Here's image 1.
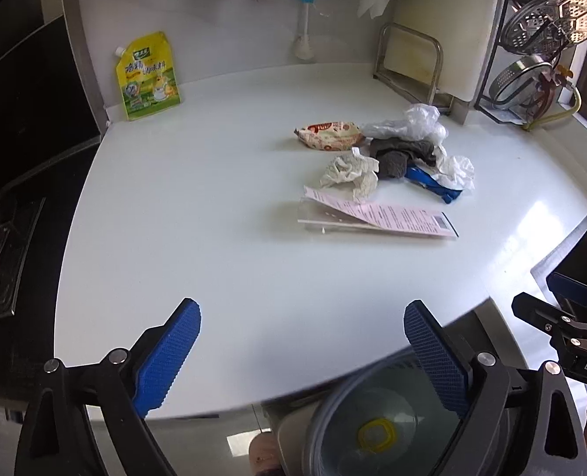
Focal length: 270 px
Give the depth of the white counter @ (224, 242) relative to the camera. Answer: 27.8cm.
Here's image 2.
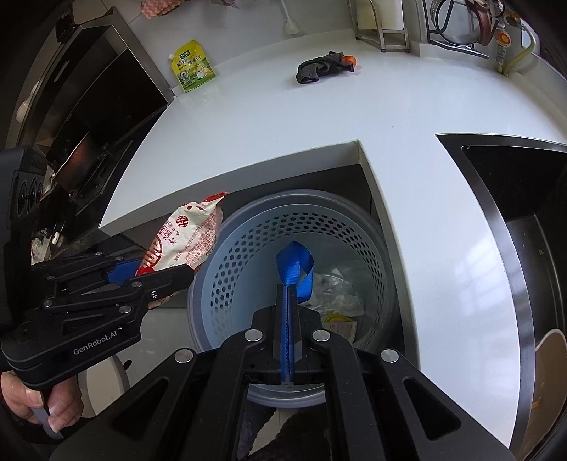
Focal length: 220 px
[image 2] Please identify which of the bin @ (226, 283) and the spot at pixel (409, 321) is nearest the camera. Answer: The spot at pixel (409, 321).
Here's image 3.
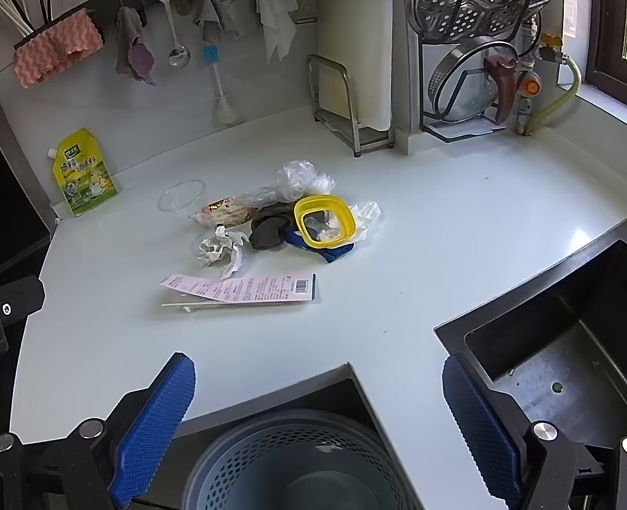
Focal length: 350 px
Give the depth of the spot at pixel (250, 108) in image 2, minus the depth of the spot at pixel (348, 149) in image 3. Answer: -32.1cm.
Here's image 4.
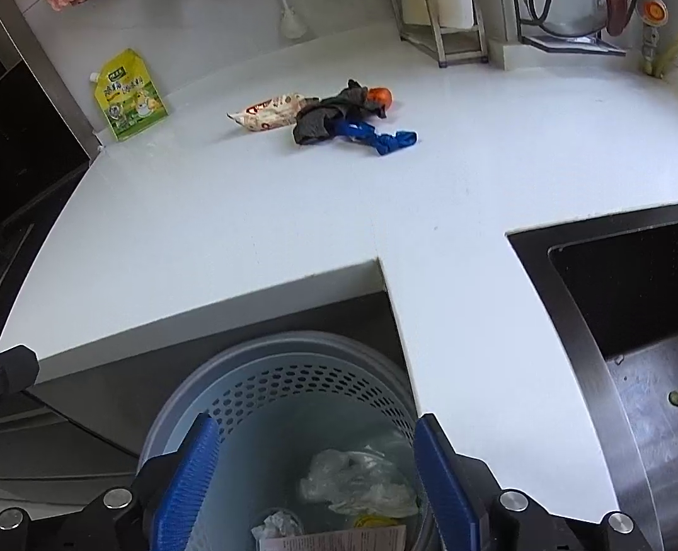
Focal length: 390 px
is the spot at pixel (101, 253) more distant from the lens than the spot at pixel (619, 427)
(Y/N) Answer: Y.
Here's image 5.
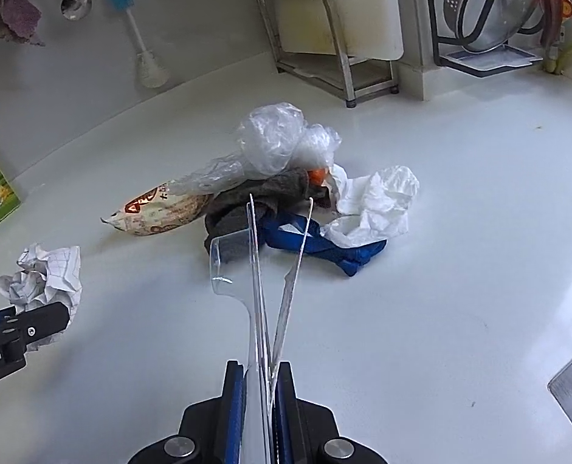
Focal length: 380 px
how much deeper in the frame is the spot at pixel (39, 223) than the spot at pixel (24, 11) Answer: 10.7cm.
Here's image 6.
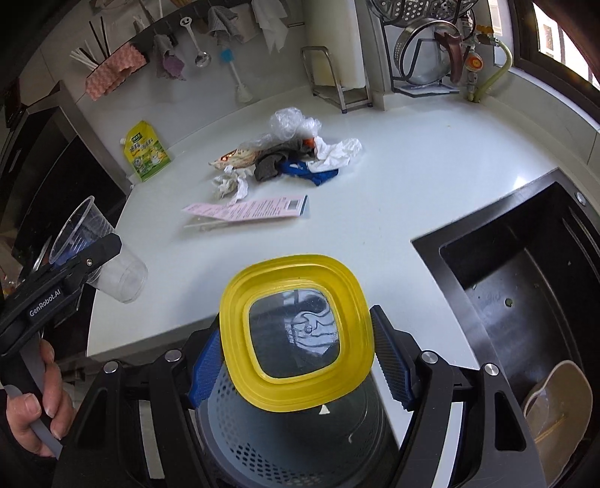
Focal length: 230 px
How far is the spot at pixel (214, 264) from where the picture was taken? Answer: 29.1cm.
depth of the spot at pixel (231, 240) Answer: 30.6cm.
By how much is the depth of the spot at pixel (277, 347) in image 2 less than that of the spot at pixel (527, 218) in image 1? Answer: 22.6cm.
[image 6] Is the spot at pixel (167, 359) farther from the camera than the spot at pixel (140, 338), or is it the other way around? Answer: The spot at pixel (140, 338).
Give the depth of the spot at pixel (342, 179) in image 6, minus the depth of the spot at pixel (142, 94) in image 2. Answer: -19.0cm.
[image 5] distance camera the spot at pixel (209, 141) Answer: 45.8cm.
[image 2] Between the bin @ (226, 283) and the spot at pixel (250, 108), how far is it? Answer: 29.3cm.
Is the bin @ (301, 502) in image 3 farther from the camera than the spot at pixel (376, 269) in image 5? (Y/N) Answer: Y.
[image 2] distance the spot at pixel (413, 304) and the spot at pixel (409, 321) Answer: 1.3cm.
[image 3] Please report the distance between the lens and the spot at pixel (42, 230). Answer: 59.6cm.
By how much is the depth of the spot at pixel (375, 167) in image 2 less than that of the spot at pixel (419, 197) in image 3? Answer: 31.6cm.
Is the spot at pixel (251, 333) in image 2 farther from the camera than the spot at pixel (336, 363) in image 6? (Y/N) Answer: N.
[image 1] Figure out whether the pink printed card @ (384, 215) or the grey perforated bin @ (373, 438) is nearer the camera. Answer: The pink printed card.
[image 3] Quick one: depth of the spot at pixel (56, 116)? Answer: 53.6cm.
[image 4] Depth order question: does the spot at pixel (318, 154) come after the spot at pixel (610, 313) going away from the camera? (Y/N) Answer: Y.
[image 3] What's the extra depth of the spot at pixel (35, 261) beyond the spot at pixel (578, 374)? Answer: 13.0cm.
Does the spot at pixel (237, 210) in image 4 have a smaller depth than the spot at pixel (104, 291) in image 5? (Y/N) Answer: N.
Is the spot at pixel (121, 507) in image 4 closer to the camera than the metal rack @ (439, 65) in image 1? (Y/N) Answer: Y.
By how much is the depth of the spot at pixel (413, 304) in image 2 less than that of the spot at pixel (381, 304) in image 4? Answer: 19.1cm.
